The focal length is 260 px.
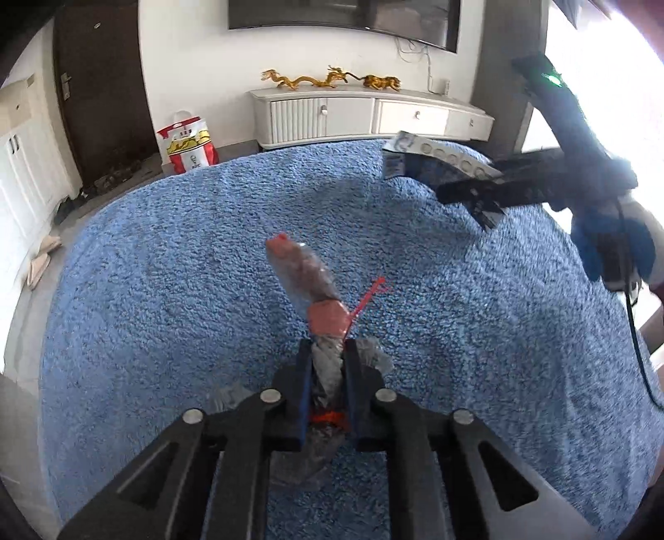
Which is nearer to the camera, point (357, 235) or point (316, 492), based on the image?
point (316, 492)

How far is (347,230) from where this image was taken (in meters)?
0.192

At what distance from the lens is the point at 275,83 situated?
1086 millimetres

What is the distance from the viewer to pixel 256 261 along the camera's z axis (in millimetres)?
169

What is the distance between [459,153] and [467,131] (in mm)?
1891

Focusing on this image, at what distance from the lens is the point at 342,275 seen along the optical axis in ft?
0.538

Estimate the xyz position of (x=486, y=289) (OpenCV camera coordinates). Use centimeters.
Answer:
(11.5, 0.7, 16.1)

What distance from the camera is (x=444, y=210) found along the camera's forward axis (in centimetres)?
21.8

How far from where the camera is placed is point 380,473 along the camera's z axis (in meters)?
0.091

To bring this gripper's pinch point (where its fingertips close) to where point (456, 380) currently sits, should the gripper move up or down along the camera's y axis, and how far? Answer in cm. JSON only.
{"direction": "down", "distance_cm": 2.1}

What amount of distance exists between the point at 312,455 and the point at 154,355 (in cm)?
10.6

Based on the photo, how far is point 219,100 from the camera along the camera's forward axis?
1050mm

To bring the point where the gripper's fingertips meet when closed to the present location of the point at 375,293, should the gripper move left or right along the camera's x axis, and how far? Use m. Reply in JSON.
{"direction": "right", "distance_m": 0.029}

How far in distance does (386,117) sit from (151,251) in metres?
1.490

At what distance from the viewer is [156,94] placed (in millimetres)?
864

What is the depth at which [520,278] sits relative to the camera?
6.66 inches

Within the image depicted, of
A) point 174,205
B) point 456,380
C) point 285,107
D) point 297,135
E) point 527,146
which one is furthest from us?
point 527,146

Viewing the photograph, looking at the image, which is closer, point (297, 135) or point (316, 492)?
point (316, 492)

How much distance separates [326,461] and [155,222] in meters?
0.234

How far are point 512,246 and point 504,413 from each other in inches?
6.20

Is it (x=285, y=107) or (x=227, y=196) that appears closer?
(x=227, y=196)

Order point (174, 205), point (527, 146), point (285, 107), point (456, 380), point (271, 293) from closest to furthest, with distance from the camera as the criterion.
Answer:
1. point (456, 380)
2. point (271, 293)
3. point (174, 205)
4. point (285, 107)
5. point (527, 146)

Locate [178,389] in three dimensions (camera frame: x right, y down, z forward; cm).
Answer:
(-8.1, 5.9, 11.0)

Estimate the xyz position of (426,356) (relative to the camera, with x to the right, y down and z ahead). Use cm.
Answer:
(5.5, 4.3, 13.0)

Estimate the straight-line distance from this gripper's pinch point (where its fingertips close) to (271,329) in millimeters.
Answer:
33

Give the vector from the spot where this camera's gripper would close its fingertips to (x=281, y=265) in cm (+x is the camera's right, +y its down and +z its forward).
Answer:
(-2.4, -4.2, 0.0)

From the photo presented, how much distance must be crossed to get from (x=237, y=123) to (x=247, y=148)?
0.174 metres
